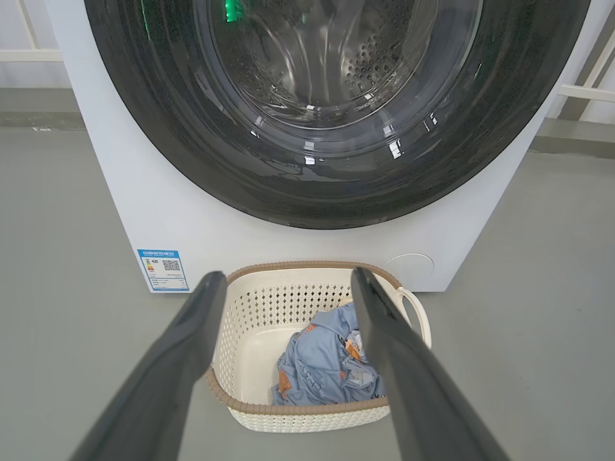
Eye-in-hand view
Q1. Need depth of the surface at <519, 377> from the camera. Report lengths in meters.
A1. It's 0.552 meters away.

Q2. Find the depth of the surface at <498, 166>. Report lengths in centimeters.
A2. Roughly 46.3 centimeters.

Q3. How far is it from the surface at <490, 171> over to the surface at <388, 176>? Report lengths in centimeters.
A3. Around 16.9 centimeters.

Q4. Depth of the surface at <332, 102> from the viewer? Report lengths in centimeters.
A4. Maybe 42.7 centimeters.

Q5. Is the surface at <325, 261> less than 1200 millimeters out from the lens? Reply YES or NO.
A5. YES

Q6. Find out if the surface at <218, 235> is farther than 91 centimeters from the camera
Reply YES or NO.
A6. NO

